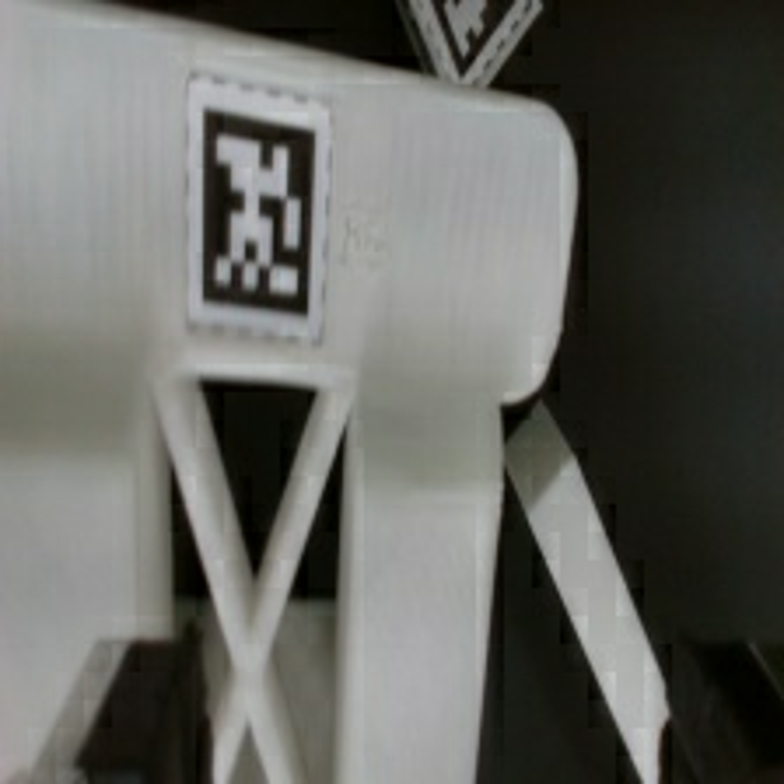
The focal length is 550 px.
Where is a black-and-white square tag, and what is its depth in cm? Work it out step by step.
Pixel: (257, 159)
Edge pixels: (190, 208), (327, 208)
Apparent span = 327 - 190 = 137 px
Actual span ≈ 2.6 cm
Distance from the camera = focal length · actual span / apparent span = 550 · 2.6 / 137 = 10.4 cm
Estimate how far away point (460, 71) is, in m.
0.162
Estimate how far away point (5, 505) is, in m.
0.118
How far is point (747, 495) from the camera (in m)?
0.248
